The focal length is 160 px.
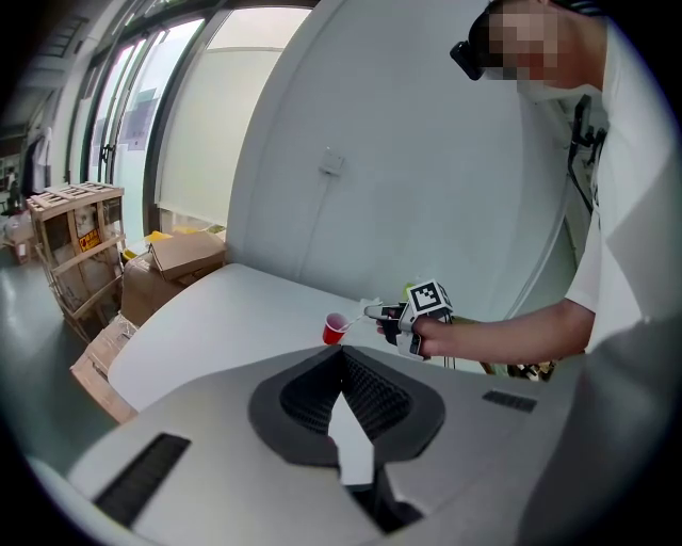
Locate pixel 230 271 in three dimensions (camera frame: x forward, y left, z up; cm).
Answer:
(56.3, 43.6, 0.1)

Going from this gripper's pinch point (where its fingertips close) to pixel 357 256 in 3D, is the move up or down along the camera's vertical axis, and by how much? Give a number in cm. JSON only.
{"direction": "up", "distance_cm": 12.3}

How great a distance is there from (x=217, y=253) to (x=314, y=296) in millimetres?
428

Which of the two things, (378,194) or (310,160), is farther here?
(378,194)

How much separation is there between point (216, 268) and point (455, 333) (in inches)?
31.83

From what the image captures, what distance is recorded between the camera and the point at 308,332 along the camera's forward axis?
458 millimetres

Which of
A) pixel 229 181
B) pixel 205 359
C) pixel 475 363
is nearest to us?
pixel 205 359

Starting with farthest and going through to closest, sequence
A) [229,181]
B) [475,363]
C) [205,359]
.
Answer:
1. [229,181]
2. [475,363]
3. [205,359]

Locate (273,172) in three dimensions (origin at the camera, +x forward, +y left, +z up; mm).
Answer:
(543, 265, 389)

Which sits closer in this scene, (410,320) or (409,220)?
(410,320)

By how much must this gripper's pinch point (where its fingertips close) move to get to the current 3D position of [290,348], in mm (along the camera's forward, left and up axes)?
(278, 141, -147)

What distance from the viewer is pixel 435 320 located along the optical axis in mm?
302

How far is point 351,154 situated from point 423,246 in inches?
20.69

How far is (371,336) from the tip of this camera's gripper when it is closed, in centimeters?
46.5

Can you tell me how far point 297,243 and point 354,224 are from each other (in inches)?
10.07

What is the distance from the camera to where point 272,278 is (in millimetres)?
630

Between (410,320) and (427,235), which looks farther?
(427,235)

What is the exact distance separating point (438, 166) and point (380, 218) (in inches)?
14.07

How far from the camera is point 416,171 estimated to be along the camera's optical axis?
578 millimetres

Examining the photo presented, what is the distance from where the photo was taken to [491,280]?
88.4 centimetres

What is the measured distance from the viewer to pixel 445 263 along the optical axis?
2.556 feet

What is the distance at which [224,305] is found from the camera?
415 millimetres

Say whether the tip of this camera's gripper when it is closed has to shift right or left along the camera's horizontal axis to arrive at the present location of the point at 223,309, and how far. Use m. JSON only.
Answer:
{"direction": "left", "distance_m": 0.351}

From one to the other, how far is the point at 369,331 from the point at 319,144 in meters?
0.722

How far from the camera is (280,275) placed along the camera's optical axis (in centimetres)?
73.5

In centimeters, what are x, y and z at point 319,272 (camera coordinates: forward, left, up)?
(74.4, 10.3, -0.3)

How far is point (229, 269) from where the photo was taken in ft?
1.880
